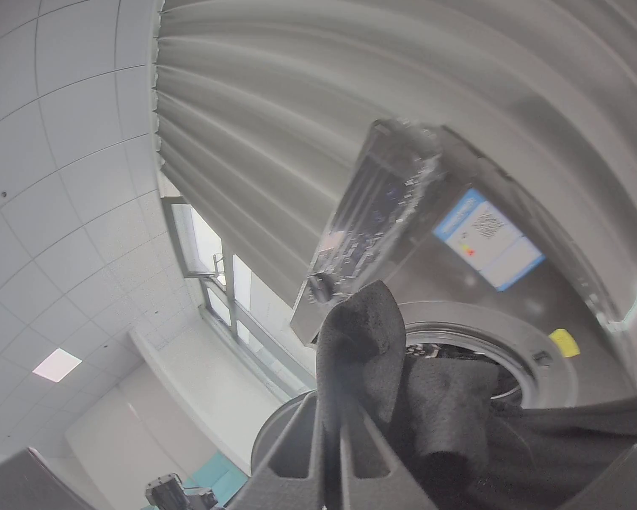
Need to know the nearer one: the point at column 521, row 220 or the point at column 207, row 337. -> Looking at the point at column 521, row 220 and the point at column 207, row 337, the camera sits closer to the point at column 521, row 220.
how far is it the point at column 260, row 135 to the point at column 521, row 220
(in cm) Roughly is fine. -> In the real scene, the point at column 260, row 135 and the point at column 521, row 220 are separated by 103 cm, point to point.
The point at column 293, row 168: less than 52 cm from camera? Answer yes or no. -> No
distance from camera to the point at column 235, row 277? (in cm) Roughly is fine. -> Seen from the camera, the point at column 235, row 277 lies at a depth of 247 cm.
Distance of the point at column 260, row 135 from the lens? (in cm) Roughly is fine. -> The z-distance from the camera to the point at column 260, row 135 is 93 cm.
Tell me the distance from the viewpoint to the point at column 252, row 245. (in cm) Roughly is fine. -> The camera is separated from the point at column 252, row 245 by 132 cm.
Could you estimate how far the point at column 299, row 267 is from the camera? (in cm) Roughly is fine. -> The distance between the lens and the point at column 299, row 267 is 116 cm.
